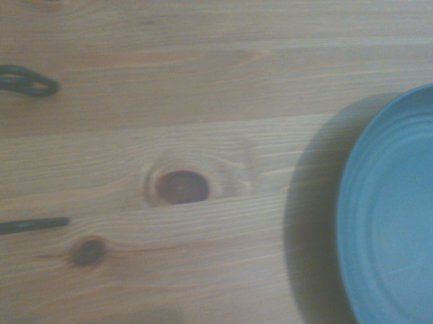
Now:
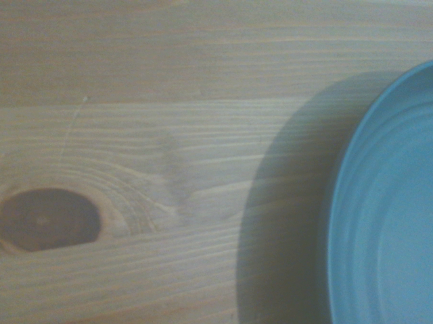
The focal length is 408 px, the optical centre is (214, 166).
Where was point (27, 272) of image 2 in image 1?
[174, 214]
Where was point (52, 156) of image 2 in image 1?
[184, 152]
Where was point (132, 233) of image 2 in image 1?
[226, 196]
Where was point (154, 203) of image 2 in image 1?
[238, 179]
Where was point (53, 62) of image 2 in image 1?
[184, 98]
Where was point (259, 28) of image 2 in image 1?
[304, 69]
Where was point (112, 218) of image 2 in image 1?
[215, 187]
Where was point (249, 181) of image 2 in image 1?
[294, 167]
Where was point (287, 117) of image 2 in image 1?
[320, 127]
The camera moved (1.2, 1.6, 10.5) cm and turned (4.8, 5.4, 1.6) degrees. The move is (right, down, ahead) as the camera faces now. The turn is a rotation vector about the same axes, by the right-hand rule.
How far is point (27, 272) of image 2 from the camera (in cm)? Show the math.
In image 1: (174, 214)
Lens distortion: small
Without the rotation = (174, 214) rotated by (-4.8, -5.4, -1.6) degrees = (136, 252)
Disparity in x = 136 − 27 = 109 px
Pixels from centre = 136 − 214 = -78 px
Depth = (focal length × move right − pixels from centre × move ahead) / disparity = (408 × 1.2 − (-78) × 10.5) / 109 = (489.6 − (-819)) / 109 = 1308.6 / 109 = 12.0 cm
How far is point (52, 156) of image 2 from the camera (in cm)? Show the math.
In image 1: (184, 152)
Lens distortion: small
Without the rotation = (184, 152) rotated by (-4.8, -5.4, -1.6) degrees = (145, 188)
Disparity in x = 145 − 52 = 93 px
Pixels from centre = 145 − 214 = -69 px
Depth = (focal length × move right − pixels from centre × move ahead) / disparity = (408 × 1.2 − (-69) × 10.5) / 93 = (489.6 − (-724.5)) / 93 = 1214.1 / 93 = 13.1 cm
